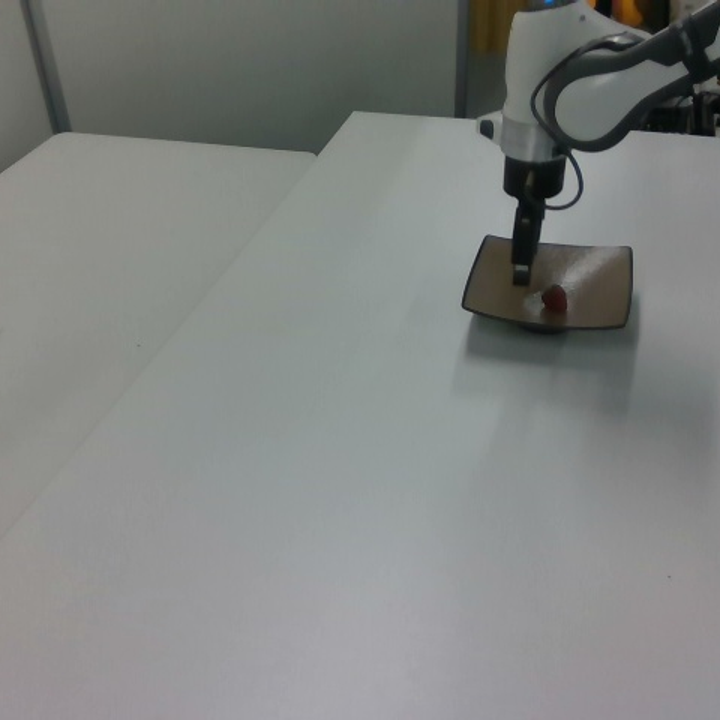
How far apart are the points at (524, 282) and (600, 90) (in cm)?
31.3
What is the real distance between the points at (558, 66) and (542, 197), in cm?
16.5
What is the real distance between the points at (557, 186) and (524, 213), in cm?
5.1
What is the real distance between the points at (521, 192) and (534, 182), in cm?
2.2
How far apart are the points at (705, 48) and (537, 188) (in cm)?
28.2
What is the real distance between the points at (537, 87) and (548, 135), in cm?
6.1
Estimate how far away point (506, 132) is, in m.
1.12
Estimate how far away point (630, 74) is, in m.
0.93
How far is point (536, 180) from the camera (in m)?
1.13
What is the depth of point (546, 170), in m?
1.12
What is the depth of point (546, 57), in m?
1.04
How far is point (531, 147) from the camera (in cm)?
110.1
